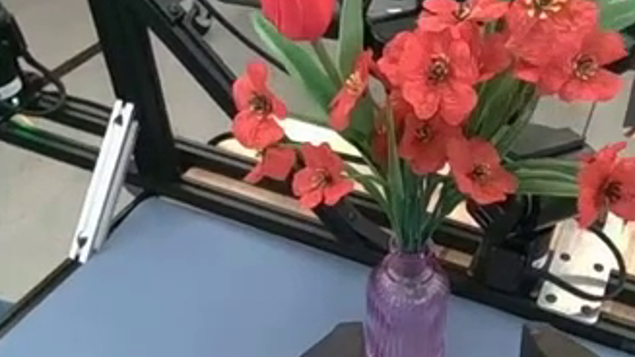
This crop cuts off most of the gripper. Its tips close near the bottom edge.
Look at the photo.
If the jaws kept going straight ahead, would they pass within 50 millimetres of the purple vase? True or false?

false

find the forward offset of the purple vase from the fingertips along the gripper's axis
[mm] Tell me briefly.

293 millimetres more.

